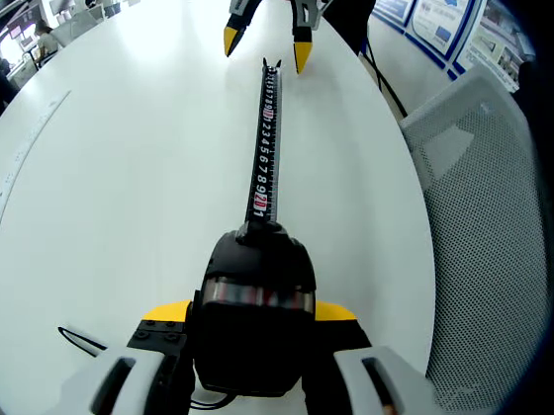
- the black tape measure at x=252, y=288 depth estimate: 6.2 centimeters.
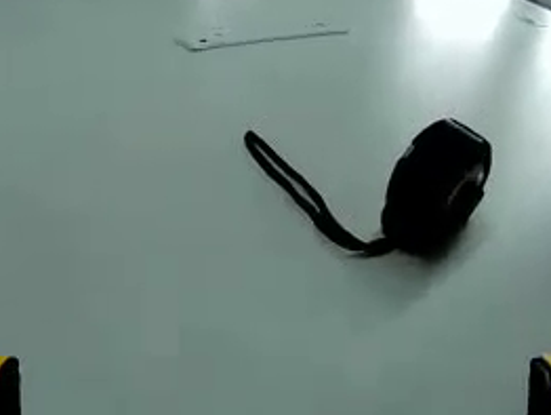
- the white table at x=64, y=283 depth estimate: 24.7 centimeters.
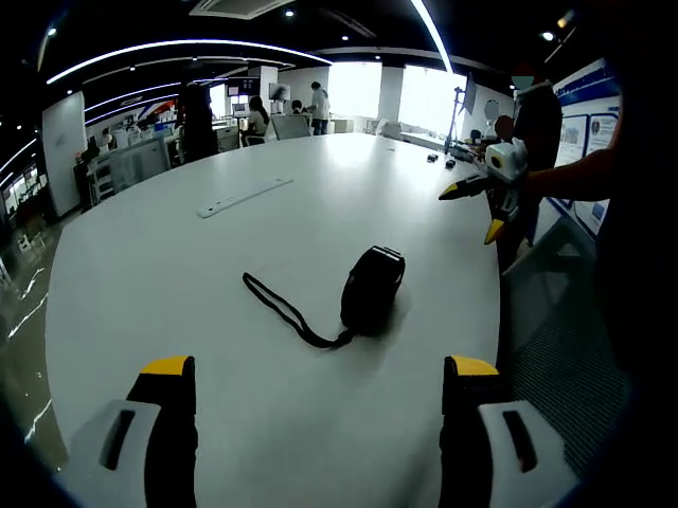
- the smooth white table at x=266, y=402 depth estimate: 17.1 centimeters.
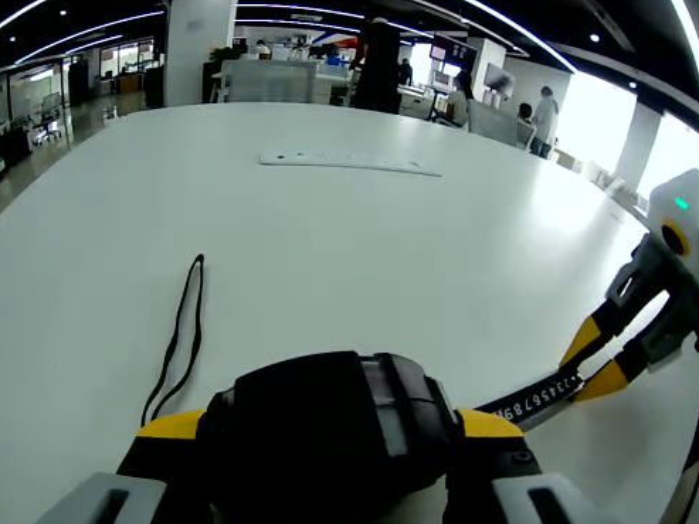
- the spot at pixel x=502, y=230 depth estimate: 36.4 centimeters.
